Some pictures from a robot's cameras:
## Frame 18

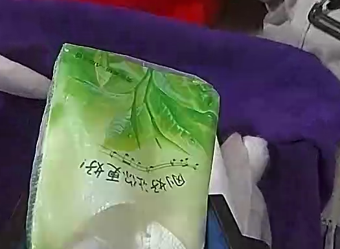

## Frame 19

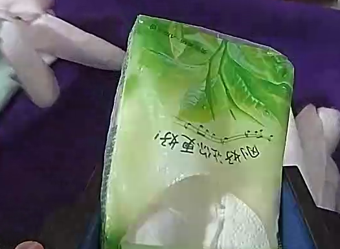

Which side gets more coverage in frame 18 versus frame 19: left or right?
right
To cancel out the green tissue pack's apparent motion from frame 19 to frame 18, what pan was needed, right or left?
left
